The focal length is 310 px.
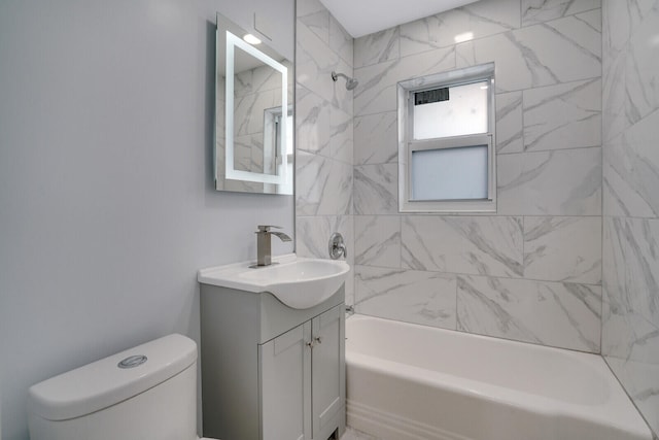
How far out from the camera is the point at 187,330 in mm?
1214

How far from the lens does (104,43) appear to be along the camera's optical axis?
38.0 inches

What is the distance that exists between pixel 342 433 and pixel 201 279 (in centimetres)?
114

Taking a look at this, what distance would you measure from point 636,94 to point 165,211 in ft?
6.39

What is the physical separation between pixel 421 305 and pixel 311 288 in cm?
136

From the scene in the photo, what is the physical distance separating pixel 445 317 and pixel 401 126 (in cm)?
145

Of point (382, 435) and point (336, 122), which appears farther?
point (336, 122)

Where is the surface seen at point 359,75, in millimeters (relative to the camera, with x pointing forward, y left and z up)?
(2488, -245, 1163)

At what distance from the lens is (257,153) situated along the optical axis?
1540 millimetres

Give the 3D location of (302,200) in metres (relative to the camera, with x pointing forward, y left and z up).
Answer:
(1.89, 0.17, 0.12)

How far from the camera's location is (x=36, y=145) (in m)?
0.83

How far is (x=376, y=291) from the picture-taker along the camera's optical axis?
2.41 metres

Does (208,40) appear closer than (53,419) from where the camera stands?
No

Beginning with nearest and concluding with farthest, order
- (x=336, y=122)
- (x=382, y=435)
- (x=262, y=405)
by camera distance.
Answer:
1. (x=262, y=405)
2. (x=382, y=435)
3. (x=336, y=122)

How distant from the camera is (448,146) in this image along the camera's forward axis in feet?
7.50

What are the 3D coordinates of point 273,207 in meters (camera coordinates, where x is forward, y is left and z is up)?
(1.68, 0.31, 0.07)

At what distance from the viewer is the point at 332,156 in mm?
2207

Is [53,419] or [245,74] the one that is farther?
[245,74]

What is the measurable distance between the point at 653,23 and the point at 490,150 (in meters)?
1.02

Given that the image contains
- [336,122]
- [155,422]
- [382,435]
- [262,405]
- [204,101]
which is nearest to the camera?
[155,422]

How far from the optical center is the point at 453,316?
2137 millimetres

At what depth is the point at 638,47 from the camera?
1262 mm

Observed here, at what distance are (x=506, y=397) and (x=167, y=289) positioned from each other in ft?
4.91
